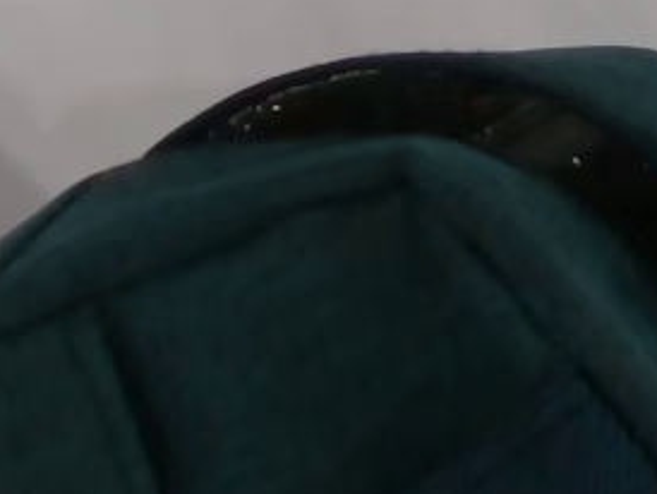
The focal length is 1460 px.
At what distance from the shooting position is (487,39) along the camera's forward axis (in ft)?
1.684

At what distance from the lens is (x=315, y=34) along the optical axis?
0.450 m

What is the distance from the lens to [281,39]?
1.441 feet

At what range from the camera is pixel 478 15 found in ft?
1.683

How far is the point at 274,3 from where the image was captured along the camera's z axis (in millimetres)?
443

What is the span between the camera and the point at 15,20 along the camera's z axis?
0.375m

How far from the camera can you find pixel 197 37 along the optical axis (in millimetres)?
416
